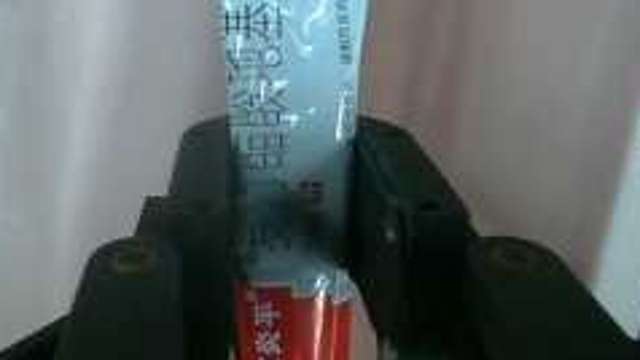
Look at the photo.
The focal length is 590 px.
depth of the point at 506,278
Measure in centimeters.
It's roughly 7.4cm from the lens.
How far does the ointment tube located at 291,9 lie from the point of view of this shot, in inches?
I'd estimate 3.5in.
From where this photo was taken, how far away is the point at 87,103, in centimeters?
Depth: 18.1cm.
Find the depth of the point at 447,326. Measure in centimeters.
Roughly 8.3cm.
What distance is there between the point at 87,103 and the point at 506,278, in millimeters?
It comes to 149mm.
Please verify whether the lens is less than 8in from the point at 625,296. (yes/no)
yes
